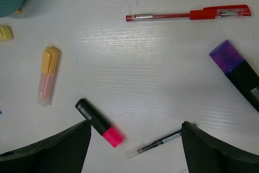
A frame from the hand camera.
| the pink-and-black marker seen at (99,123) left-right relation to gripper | left |
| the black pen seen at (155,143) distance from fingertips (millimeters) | 148 |
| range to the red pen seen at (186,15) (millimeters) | 207 |
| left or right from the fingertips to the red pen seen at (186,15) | right |
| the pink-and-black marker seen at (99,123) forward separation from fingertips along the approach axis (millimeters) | 82 |
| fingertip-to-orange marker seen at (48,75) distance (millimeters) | 228 |
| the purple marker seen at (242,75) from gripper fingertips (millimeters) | 147 |
